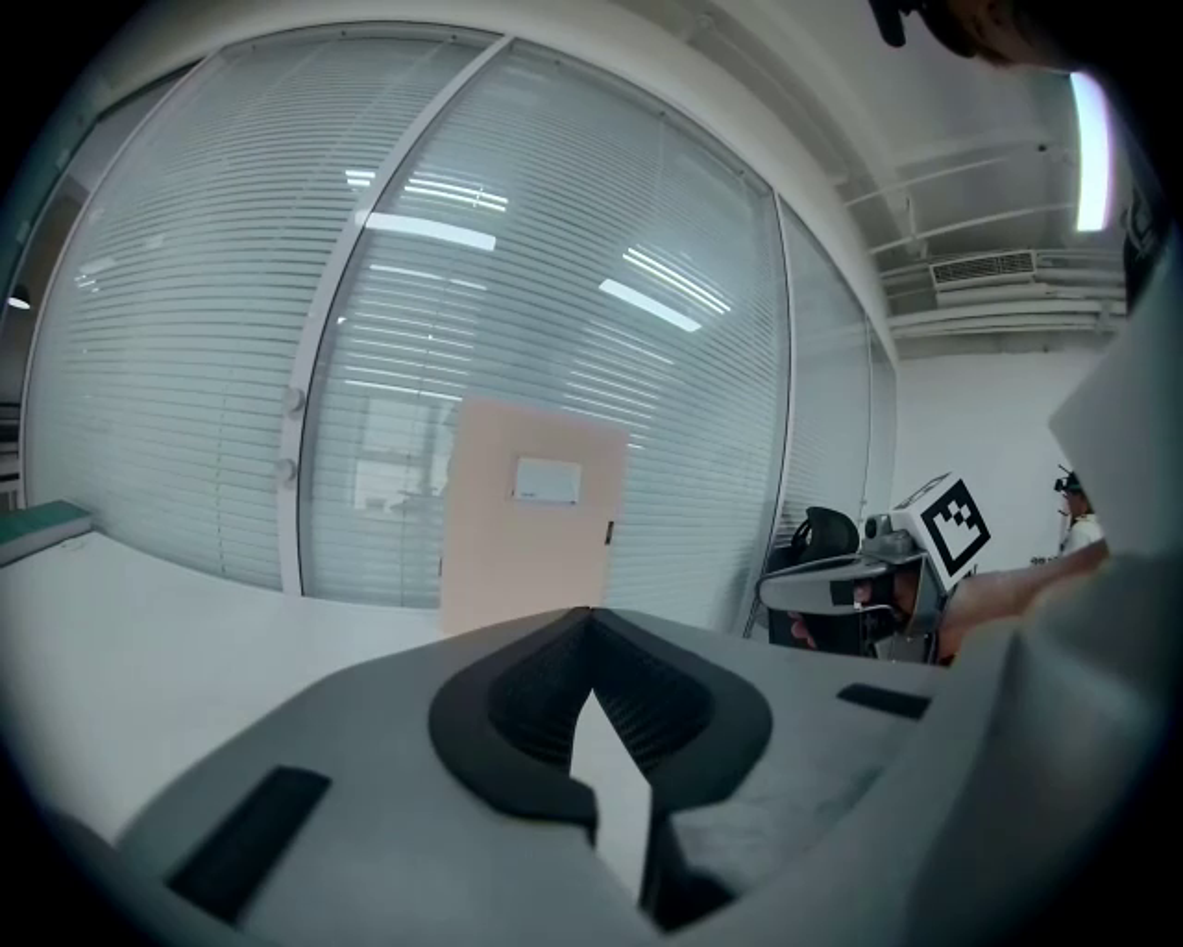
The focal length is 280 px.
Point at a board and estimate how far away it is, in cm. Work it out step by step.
Pixel: (529, 526)
Opposite edges: (444, 513), (611, 536)
Span in pixels = sqrt((611 - 444)^2 + (536 - 513)^2) = 169 px
Physical span: about 23.7 cm
Depth = focal length * physical span / span in pixels = 280 * 23.7 / 169 = 39.3 cm
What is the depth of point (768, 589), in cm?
18.3
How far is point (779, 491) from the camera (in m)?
0.746
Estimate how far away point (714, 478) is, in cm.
65.7
